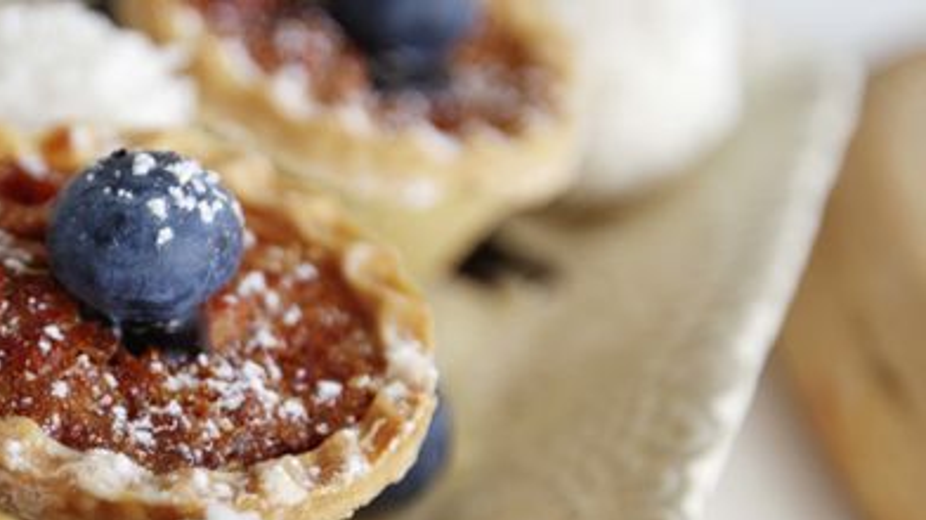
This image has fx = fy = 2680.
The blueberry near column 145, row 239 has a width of 14 millimetres.
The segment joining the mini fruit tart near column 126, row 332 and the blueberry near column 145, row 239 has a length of 11 millimetres.
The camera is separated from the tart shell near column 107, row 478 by 197 millimetres.
